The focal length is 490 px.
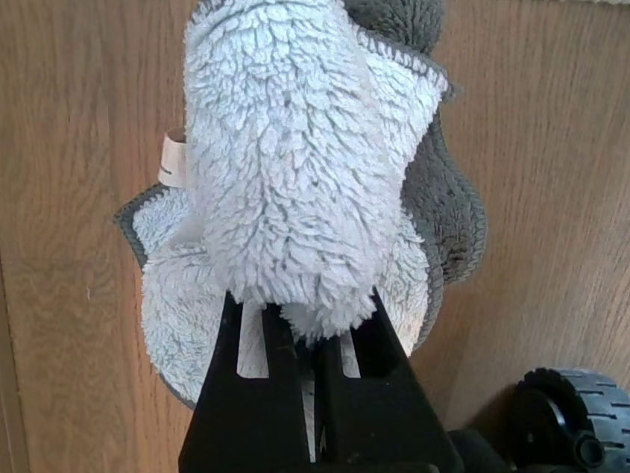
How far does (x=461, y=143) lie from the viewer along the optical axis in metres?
0.45

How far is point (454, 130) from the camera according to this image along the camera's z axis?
441 mm

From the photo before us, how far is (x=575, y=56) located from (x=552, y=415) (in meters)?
0.32

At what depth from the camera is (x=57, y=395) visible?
18.49 inches

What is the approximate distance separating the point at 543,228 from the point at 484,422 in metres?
0.22

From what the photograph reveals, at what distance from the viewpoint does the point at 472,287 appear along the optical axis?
493mm

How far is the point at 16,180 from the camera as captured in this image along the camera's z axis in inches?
15.44

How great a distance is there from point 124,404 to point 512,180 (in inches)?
17.27

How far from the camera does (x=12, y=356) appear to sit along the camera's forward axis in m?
0.45

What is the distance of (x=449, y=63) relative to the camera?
0.42m

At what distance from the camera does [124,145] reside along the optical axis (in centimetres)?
39.8

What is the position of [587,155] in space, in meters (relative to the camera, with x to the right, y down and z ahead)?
(0.239, -0.071, 0.465)

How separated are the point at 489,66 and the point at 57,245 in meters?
0.41

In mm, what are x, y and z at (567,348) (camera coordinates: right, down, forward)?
(257, 116, 528)

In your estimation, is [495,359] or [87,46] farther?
[495,359]

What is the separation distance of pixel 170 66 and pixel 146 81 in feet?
0.08

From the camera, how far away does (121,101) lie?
1.267 ft

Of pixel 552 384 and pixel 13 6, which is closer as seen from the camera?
pixel 13 6

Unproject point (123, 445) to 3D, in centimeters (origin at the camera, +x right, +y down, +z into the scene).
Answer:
(-20.9, 22.9, 49.9)

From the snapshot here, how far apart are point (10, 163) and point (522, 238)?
1.532 ft
